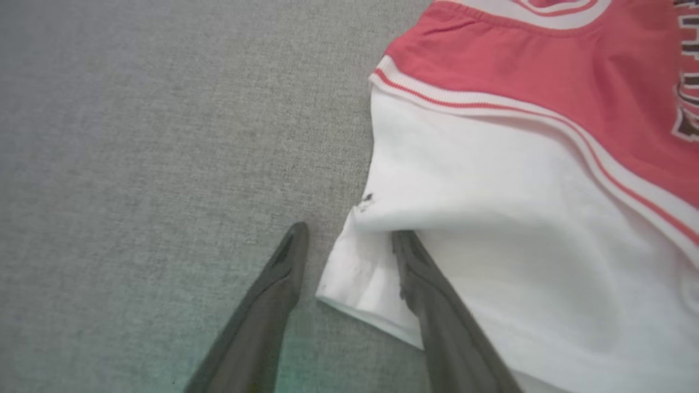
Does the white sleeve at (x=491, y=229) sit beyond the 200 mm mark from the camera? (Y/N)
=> N
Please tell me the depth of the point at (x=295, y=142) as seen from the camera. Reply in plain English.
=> Estimated at 112 mm.
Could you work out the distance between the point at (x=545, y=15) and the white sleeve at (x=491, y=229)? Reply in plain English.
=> Best guess: 140 mm.
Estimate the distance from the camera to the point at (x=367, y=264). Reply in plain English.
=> It's 96 mm away.
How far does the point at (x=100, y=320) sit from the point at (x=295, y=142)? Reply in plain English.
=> Somewhere around 94 mm.
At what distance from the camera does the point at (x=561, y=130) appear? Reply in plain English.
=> It's roughly 105 mm from the lens.
